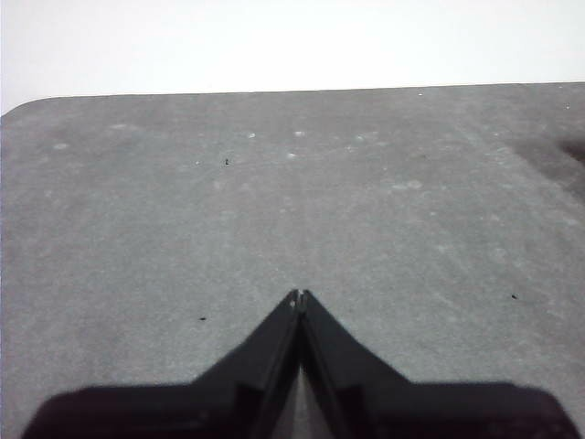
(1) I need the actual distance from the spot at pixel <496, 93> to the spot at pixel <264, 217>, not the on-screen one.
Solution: 20.6in
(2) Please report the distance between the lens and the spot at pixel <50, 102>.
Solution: 26.4in
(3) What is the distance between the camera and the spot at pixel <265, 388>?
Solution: 3.0in
